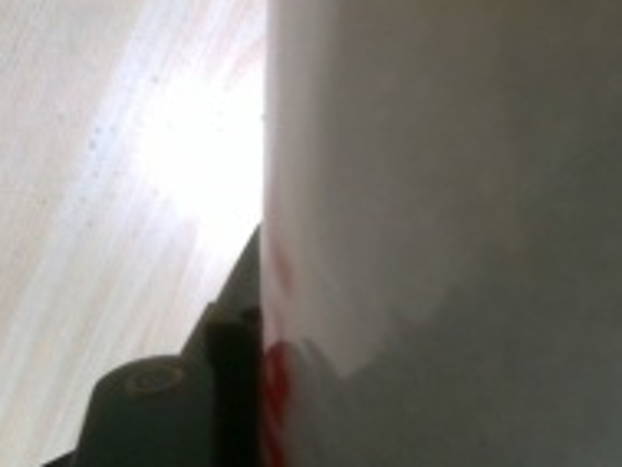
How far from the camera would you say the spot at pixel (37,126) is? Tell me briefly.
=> In this image, the depth of the spot at pixel (37,126) is roughly 0.200 metres.
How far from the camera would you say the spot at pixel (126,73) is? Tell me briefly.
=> In this image, the depth of the spot at pixel (126,73) is roughly 0.221 metres.
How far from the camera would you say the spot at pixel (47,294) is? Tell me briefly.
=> In this image, the depth of the spot at pixel (47,294) is roughly 0.223 metres.
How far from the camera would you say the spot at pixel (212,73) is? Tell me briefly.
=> In this image, the depth of the spot at pixel (212,73) is roughly 0.255 metres.
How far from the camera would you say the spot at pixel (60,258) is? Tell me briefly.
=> In this image, the depth of the spot at pixel (60,258) is roughly 0.223 metres.
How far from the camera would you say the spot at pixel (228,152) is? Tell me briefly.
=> In this image, the depth of the spot at pixel (228,152) is roughly 0.279 metres.
